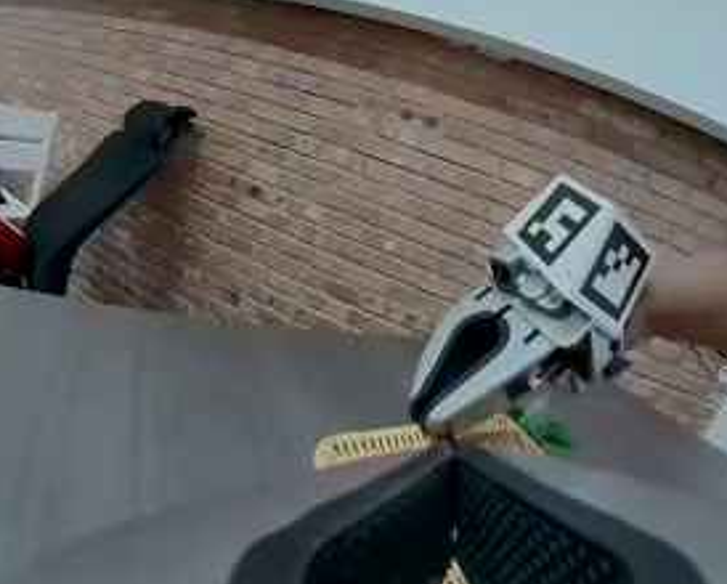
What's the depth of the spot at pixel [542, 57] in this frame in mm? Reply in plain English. 776 mm or so.
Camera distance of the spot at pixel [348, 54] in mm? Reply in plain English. About 1049 mm from the camera.
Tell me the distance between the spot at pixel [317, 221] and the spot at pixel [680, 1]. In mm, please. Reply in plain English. Approximately 1138 mm.
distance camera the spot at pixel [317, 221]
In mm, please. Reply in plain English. Roughly 1171 mm.
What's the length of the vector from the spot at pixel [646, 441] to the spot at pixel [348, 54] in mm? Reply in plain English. ~1192 mm
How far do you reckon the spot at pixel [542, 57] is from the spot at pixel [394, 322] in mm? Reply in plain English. Roughly 806 mm in a straight line.
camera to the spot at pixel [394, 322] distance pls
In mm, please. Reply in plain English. 1148 mm or so.
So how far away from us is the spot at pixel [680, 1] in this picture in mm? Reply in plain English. 611 mm from the camera.
